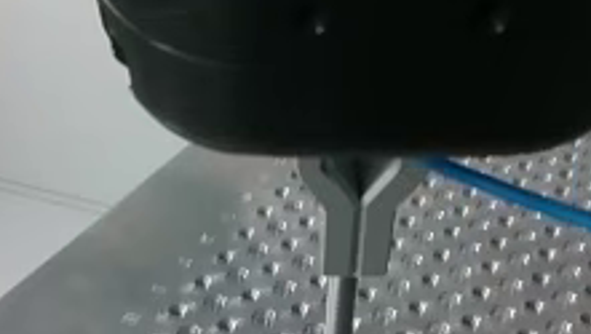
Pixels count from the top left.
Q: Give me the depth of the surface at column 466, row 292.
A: ~31.0 centimeters
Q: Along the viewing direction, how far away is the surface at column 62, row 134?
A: ~156.5 centimeters
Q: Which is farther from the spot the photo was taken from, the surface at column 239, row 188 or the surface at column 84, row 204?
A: The surface at column 84, row 204
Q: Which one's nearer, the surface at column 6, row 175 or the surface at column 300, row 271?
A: The surface at column 300, row 271
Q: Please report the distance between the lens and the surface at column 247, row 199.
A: ~36.7 centimeters
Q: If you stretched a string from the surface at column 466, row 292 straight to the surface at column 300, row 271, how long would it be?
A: ~6.4 centimeters
